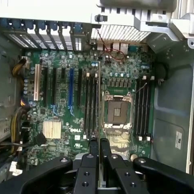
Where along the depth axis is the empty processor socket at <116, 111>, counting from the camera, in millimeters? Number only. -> 398
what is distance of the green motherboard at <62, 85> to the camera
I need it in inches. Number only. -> 15.2
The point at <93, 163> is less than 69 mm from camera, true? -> no
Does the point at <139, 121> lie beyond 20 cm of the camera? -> yes
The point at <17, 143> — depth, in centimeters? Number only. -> 30.4
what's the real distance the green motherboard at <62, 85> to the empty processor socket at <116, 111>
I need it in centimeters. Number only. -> 15.0
